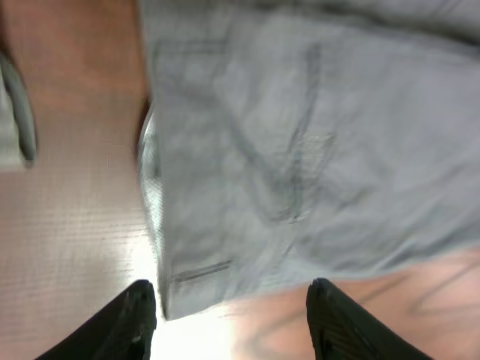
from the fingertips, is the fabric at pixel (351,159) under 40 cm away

Yep

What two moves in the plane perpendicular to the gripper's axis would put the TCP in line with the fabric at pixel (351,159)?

10.2 cm to the right, then 3.4 cm down

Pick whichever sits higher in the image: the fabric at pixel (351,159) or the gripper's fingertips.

The fabric at pixel (351,159)

